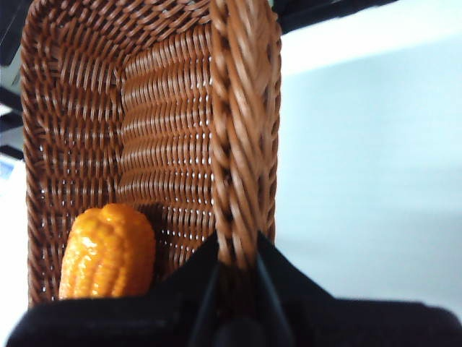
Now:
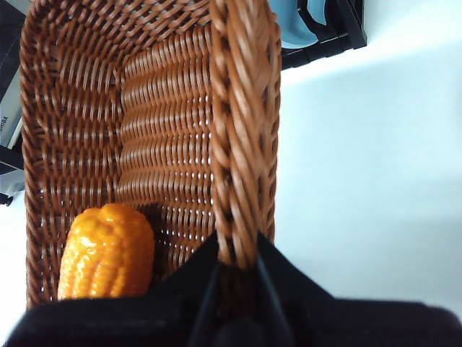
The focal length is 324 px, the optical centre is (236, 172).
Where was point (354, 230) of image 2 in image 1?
[396, 194]
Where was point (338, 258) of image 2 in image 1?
[376, 224]
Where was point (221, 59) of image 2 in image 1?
moved
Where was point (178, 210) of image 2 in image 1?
moved
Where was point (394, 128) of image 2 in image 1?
[450, 84]
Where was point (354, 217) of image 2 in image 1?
[397, 181]
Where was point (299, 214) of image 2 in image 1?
[333, 176]
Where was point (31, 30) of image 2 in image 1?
moved
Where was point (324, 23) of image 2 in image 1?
out of view
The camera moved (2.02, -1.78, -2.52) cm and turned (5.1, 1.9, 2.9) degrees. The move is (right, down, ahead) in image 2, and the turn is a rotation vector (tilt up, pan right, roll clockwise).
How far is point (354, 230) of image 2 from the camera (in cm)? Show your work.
In image 1: (396, 194)
Lens distortion: small
Corrected for the turn = (396, 194) rotated by (-5.1, -1.9, -2.9) degrees = (386, 215)
Shift in x = 386 − 354 = 32 px
Pixels from centre = 386 − 236 = 150 px
Depth = (focal length × move right − pixels from centre × move ahead) / shift = (324 × 2.02 − 150 × (-2.52)) / 32 = (654.48 − (-378)) / 32 = 1032.48 / 32 = 32.3 cm
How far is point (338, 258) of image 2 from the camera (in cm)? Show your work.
In image 1: (376, 224)
Lens distortion: small
Corrected for the turn = (376, 224) rotated by (-5.1, -1.9, -2.9) degrees = (369, 246)
Shift in x = 369 − 338 = 31 px
Pixels from centre = 369 − 236 = 133 px
Depth = (focal length × move right − pixels from centre × move ahead) / shift = (324 × 2.02 − 133 × (-2.52)) / 31 = (654.48 − (-335.16)) / 31 = 989.64 / 31 = 31.9 cm
